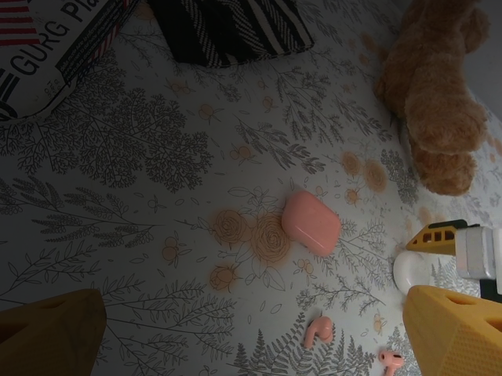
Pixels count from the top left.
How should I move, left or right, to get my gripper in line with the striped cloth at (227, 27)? left
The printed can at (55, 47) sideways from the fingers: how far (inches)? left 4.4
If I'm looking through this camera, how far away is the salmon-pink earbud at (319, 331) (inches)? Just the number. 10.3
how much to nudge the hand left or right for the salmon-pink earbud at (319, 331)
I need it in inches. right 2.3
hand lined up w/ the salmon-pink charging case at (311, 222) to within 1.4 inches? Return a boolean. false
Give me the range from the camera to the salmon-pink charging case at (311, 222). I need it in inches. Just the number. 10.5
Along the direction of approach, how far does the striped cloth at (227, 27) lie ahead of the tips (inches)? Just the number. 9.5
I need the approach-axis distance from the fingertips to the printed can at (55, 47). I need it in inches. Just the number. 4.7
